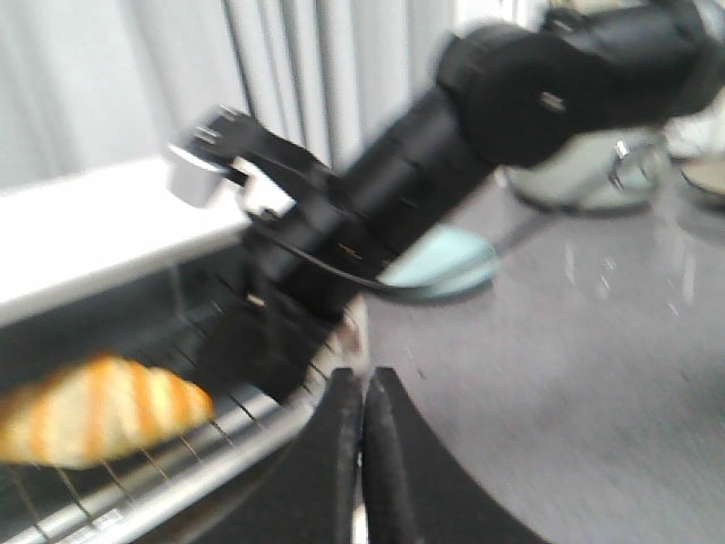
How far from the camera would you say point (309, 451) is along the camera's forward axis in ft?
0.260

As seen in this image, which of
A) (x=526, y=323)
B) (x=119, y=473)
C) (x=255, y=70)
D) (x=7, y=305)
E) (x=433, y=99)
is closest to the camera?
(x=433, y=99)

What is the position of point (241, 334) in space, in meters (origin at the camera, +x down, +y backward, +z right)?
(0.043, -0.285, -0.062)

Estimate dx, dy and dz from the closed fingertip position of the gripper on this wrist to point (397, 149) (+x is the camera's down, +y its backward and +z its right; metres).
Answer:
(-0.077, -0.130, 0.015)

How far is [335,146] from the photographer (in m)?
0.855

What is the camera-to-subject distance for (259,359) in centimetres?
28.5

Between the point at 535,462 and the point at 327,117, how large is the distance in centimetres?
56.9

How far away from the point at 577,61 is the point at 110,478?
0.368 meters

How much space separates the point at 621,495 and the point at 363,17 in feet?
2.242

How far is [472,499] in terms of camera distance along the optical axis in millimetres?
69

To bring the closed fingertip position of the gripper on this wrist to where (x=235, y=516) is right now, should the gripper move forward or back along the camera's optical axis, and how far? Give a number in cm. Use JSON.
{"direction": "back", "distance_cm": 5.3}

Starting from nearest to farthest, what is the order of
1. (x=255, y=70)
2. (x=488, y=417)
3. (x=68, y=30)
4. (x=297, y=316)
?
(x=297, y=316), (x=488, y=417), (x=68, y=30), (x=255, y=70)

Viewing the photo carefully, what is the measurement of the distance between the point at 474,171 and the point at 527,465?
291 millimetres

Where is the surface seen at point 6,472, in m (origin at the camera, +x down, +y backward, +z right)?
(0.137, -0.346, -0.219)

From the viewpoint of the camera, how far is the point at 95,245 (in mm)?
354

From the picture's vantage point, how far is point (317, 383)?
1.525 feet

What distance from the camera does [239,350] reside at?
288 millimetres

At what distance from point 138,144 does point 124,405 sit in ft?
1.174

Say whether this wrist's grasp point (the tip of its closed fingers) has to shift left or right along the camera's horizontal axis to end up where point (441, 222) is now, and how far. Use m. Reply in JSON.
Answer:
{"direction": "right", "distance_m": 0.036}

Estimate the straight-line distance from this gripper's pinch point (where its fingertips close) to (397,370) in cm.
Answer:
45.6

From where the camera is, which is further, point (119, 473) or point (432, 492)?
point (119, 473)

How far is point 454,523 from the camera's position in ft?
0.207

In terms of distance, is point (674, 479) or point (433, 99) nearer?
point (433, 99)

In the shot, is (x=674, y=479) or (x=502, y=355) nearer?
(x=674, y=479)

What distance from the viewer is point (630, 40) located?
215 millimetres

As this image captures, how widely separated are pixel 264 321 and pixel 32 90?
0.434m

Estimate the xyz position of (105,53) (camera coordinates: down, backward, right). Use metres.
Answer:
(-0.200, -0.576, -0.263)
